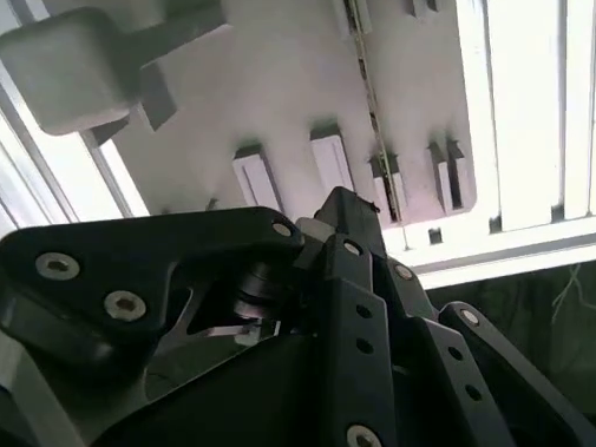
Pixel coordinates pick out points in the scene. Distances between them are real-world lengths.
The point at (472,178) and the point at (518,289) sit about 1171 mm from each other.
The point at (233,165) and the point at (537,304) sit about 1305 mm from each other.
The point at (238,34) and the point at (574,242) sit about 251 mm from each other.
